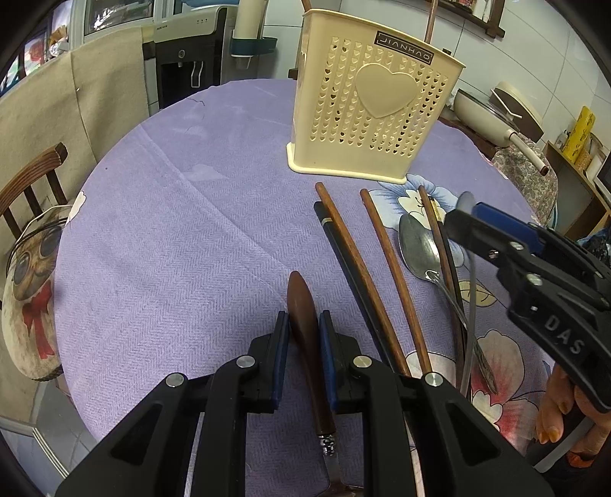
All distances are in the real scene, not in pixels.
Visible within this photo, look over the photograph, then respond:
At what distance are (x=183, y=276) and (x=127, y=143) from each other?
0.248 meters

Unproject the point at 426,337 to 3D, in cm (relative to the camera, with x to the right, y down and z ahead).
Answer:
(8.1, 5.4, 13.6)

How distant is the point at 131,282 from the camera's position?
4.91 inches

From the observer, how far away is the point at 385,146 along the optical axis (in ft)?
0.652

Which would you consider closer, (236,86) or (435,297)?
(435,297)

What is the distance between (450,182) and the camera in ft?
0.878

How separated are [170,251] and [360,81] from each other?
0.192 m

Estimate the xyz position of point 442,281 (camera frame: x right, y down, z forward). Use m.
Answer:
(0.107, 0.019, 0.161)

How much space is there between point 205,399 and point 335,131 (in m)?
0.212

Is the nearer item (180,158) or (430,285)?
(430,285)

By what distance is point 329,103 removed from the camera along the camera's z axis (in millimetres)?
162

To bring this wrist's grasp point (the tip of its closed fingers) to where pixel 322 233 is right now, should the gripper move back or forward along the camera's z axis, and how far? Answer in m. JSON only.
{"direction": "forward", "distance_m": 0.043}

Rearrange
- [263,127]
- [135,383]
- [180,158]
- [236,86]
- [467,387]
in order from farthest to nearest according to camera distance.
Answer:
[236,86] → [263,127] → [180,158] → [467,387] → [135,383]

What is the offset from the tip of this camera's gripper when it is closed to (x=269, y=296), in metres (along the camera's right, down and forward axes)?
(-0.021, -0.011, 0.007)

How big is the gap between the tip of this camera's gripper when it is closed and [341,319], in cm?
2.3

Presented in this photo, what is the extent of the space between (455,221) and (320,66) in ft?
0.470

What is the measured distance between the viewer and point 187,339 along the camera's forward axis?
11.3 centimetres

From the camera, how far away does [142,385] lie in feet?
0.300

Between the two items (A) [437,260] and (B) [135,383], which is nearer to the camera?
(B) [135,383]

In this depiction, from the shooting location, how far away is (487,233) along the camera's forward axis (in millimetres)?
92

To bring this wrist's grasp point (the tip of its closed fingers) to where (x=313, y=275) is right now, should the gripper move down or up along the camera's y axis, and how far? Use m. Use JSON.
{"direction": "up", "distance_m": 0.023}

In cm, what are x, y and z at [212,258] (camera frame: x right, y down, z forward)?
(-6.2, 0.1, 14.7)

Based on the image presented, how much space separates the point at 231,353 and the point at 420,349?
11.3 centimetres

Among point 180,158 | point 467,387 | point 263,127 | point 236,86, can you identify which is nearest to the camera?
point 467,387

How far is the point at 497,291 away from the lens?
6.64 inches

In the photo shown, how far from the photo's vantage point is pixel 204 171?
0.654ft

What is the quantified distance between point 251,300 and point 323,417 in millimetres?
77
